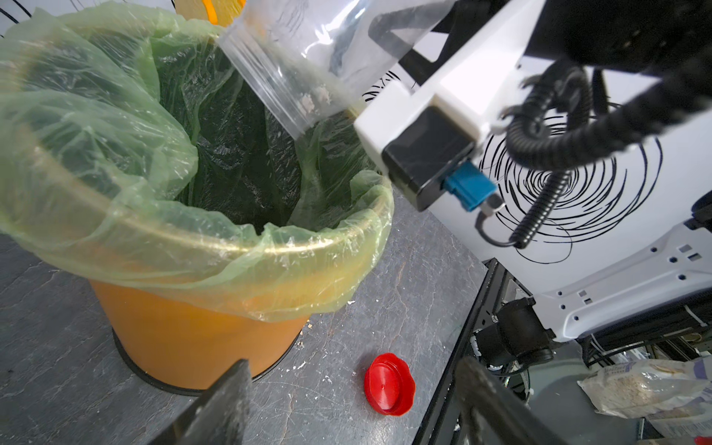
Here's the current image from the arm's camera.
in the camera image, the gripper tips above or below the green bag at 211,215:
Below.
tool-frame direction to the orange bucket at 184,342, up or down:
Down.
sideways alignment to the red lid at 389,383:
54 mm right.
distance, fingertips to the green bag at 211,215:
82 mm.
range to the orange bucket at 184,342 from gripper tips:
158 mm.
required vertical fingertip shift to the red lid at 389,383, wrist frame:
276 mm down.
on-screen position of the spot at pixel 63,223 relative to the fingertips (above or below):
Above.
